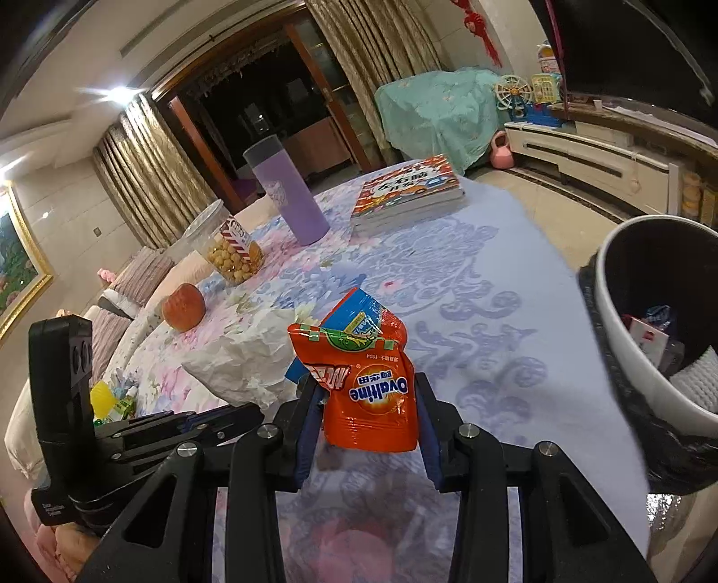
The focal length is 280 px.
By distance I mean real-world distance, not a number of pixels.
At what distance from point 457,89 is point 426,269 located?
1.925m

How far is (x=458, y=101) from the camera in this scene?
54.22 inches

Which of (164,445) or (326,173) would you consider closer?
(164,445)

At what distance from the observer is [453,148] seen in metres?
1.449

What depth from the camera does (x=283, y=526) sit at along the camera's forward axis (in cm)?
13.4

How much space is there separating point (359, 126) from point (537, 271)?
2772mm

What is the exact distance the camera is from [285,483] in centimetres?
6.5

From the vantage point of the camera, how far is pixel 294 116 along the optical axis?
112.37 inches

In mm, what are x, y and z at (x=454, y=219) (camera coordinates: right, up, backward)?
(110, 108, -314)

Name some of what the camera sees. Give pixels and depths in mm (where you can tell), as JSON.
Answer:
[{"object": "white trash bin", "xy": [619, 323]}, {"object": "blue packet", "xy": [355, 314], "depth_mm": 142}, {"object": "wrapper", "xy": [242, 354], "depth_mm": 159}, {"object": "orange Ovaltine packet", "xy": [373, 386], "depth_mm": 112}]

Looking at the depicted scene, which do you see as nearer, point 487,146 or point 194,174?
point 487,146

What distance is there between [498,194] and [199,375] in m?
0.384

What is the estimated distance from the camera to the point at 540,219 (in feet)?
3.376

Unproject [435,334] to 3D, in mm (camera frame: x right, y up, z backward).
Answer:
(52, -19, -198)

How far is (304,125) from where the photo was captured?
2.976m

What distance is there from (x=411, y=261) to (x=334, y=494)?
0.231 meters

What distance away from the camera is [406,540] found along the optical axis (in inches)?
4.18

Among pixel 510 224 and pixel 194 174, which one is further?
pixel 194 174
